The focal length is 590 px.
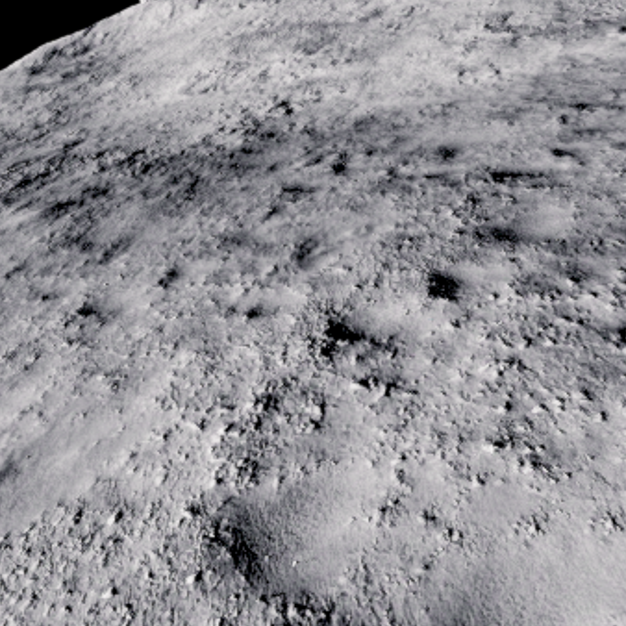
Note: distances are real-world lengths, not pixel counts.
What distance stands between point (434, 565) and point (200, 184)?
11.3 metres

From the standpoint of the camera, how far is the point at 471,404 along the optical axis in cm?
392

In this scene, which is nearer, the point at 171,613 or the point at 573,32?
the point at 171,613

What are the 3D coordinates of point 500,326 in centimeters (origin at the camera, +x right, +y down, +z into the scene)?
(152, 11, 460)

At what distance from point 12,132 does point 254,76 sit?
47.9 feet

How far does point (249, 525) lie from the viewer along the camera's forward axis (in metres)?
3.74

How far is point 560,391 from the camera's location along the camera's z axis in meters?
3.71

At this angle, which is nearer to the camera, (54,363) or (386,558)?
(386,558)

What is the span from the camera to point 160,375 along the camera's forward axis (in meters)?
5.86

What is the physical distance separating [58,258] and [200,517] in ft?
26.5

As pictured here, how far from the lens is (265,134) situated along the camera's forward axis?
1726 cm

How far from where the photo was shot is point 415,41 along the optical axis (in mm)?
25380

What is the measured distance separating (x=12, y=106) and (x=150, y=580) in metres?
48.0

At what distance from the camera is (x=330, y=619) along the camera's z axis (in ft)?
9.80

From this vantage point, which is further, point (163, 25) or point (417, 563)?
point (163, 25)

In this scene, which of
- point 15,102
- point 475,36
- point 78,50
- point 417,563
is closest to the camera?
point 417,563

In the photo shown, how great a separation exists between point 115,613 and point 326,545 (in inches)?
47.3

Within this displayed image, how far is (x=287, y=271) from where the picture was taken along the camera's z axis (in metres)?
7.15

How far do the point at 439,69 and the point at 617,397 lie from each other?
1836cm

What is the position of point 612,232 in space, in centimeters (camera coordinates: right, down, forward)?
(294, -79, 540)

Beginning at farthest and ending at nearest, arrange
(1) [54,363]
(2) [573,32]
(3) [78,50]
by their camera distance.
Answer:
1. (3) [78,50]
2. (2) [573,32]
3. (1) [54,363]

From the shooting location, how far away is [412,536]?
3.20 metres

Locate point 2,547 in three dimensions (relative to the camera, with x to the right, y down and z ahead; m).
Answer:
(-2.01, 1.54, 4.45)
